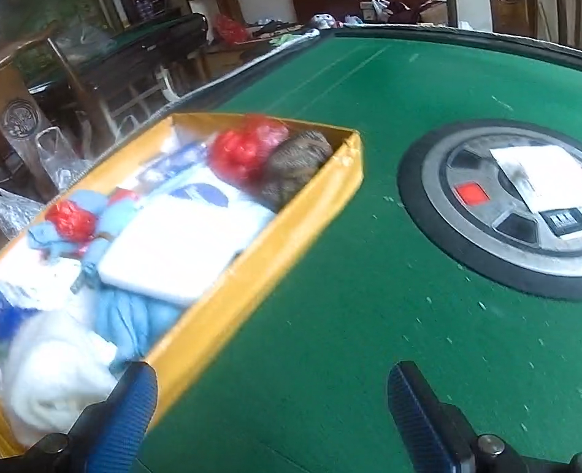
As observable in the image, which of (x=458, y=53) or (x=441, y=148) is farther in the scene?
(x=458, y=53)

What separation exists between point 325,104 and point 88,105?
2.352 ft

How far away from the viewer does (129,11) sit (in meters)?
2.758

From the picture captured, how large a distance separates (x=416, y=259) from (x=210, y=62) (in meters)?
2.839

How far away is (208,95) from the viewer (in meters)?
0.516

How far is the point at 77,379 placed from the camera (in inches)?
5.51

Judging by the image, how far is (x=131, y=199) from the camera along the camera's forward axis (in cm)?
29.9

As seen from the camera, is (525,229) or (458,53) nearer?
(525,229)

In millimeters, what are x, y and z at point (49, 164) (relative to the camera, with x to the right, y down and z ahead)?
(-530, -174, 708)

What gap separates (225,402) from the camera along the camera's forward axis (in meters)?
0.183

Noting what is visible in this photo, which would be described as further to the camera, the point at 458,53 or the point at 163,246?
the point at 458,53

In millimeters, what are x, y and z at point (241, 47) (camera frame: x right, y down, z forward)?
(-329, -1358, 2451)

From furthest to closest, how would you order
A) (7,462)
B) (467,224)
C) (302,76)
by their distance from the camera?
1. (302,76)
2. (467,224)
3. (7,462)

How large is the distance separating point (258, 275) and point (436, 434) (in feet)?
0.505

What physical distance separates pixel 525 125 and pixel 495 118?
35mm

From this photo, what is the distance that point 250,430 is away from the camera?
6.69 inches

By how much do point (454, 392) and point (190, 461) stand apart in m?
0.137

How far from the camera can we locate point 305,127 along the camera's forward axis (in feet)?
1.012

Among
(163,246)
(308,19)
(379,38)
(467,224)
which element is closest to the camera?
(163,246)

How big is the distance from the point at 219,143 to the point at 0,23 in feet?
10.073

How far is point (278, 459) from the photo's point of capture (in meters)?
0.156

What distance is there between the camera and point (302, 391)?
18.2 centimetres

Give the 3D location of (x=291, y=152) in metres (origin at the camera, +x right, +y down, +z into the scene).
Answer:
(0.001, -0.061, 0.271)
